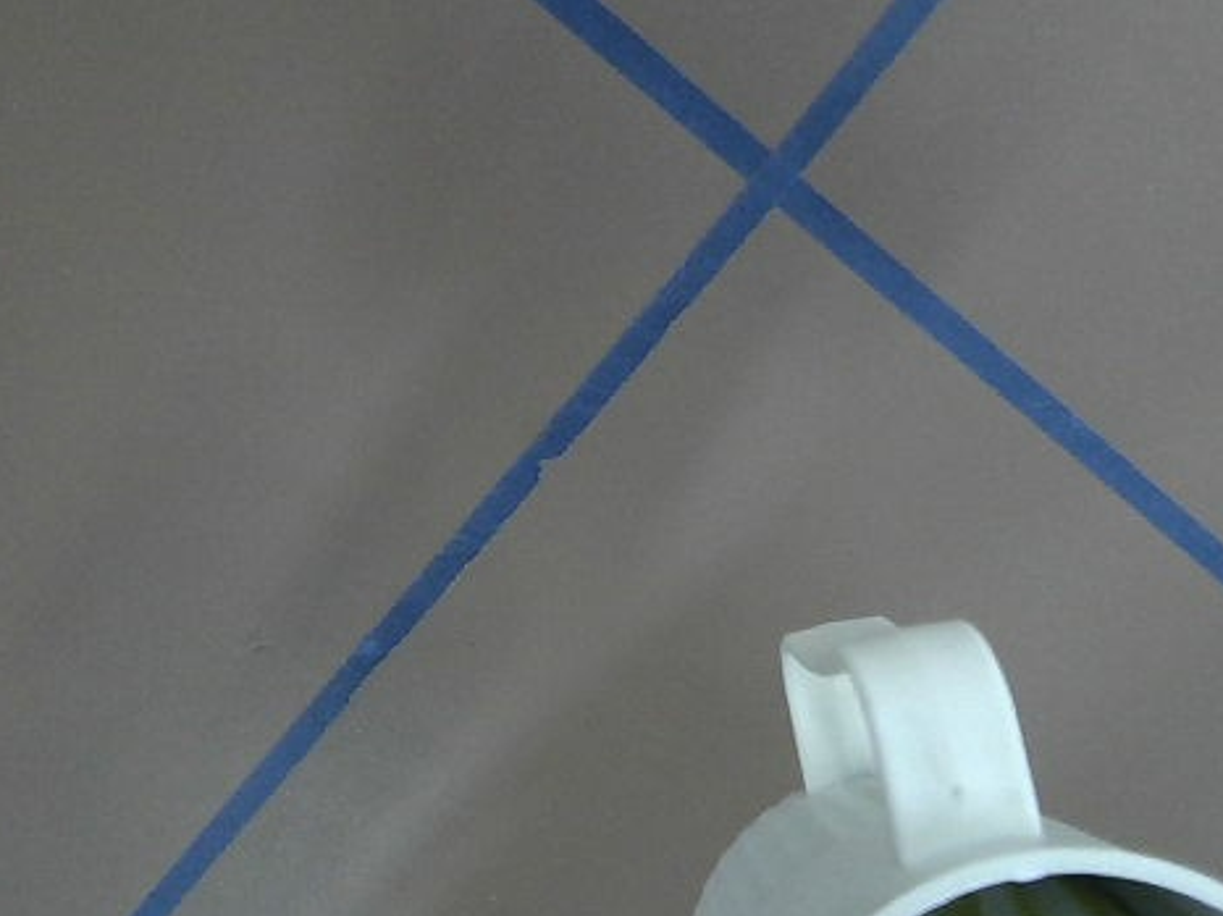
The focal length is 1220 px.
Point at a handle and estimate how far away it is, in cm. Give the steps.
Position in the image: (909, 709)
Endpoints: (879, 617), (934, 849)
Size in the image = √((934 − 879)² + (849 − 617)²) = 238 px
Actual size ≈ 3.3 cm
Depth = focal length × actual size / size in the image = 1220 × 3.3 / 238 = 16.9 cm
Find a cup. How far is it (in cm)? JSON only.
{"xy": [914, 817], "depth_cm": 15.5}
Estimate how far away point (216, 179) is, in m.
0.309
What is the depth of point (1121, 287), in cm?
35.1
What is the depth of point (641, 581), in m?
0.375
